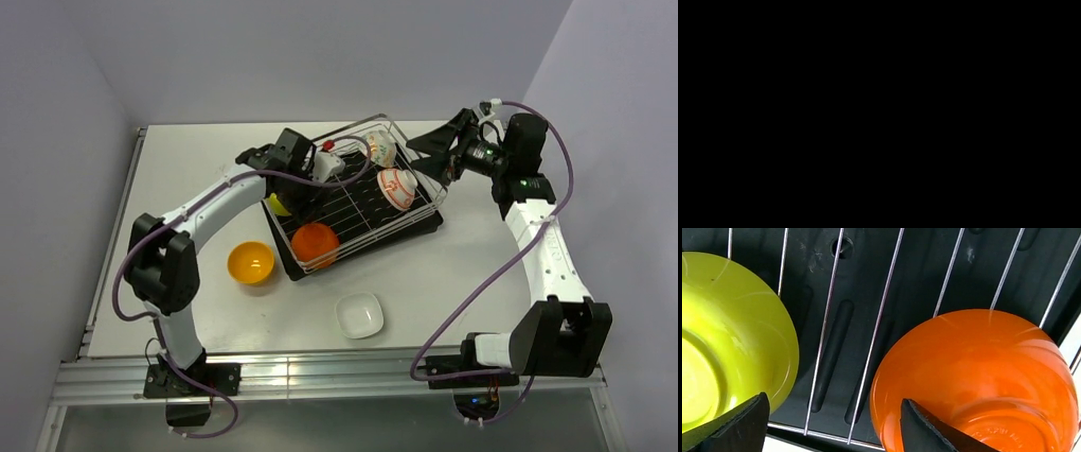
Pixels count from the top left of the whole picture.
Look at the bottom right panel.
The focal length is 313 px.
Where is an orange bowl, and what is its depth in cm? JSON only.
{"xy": [975, 381], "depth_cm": 14.1}
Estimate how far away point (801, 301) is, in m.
0.22
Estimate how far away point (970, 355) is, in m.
0.15
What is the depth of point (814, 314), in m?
0.22
